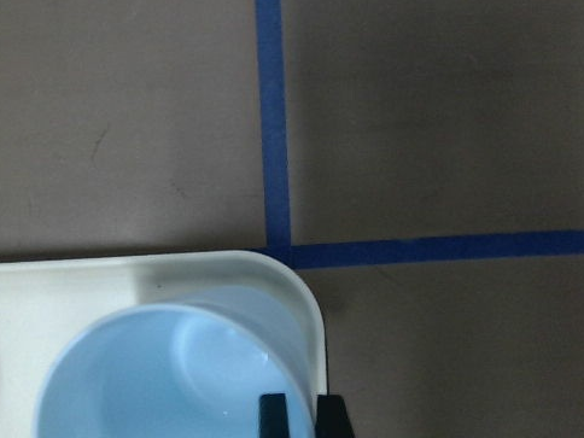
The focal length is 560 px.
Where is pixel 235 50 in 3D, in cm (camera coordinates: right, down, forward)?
(-2.2, -6.7, 22.1)

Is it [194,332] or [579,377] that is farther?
[579,377]

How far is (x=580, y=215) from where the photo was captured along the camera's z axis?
23.4 cm

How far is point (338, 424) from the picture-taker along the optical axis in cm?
13.9

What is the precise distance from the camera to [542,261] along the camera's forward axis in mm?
234

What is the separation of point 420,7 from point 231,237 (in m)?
0.117

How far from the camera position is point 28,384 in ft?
0.740

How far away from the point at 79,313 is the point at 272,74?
124 mm

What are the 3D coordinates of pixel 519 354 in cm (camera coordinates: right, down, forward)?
(9.5, 5.6, 23.7)

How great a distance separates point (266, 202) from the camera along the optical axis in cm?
22.7

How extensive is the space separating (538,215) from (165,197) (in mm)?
152

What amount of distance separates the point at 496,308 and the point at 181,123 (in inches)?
5.88

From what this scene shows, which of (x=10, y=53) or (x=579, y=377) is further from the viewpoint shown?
(x=579, y=377)

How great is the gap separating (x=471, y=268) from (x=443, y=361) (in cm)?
4.1

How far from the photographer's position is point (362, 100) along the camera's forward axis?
0.740 ft

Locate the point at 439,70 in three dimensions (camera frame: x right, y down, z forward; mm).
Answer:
(58, -59, 226)

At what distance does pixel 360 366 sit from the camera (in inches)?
9.23

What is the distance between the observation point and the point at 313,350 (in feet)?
0.737

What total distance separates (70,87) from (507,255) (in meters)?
0.189

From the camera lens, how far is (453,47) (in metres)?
0.225
